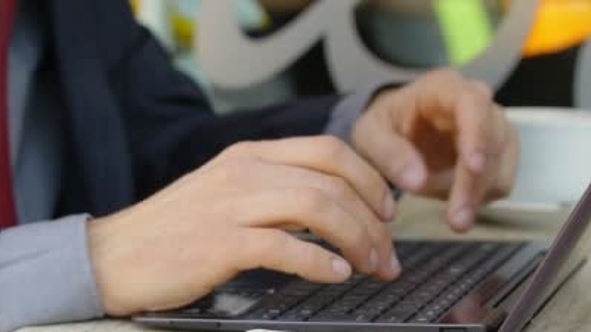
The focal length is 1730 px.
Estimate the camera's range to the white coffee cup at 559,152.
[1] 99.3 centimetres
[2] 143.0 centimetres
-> 1
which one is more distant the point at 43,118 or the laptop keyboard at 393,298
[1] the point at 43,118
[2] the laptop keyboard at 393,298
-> 1
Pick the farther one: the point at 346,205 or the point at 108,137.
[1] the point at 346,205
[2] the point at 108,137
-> 2
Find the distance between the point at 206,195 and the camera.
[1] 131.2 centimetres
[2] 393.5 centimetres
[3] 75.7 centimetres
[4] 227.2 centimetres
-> 3
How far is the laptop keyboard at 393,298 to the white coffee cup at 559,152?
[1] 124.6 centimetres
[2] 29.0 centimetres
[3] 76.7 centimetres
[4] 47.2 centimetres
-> 2
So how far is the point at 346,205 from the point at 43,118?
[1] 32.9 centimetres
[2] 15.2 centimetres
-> 1
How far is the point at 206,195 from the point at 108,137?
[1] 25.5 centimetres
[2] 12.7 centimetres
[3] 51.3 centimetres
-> 1
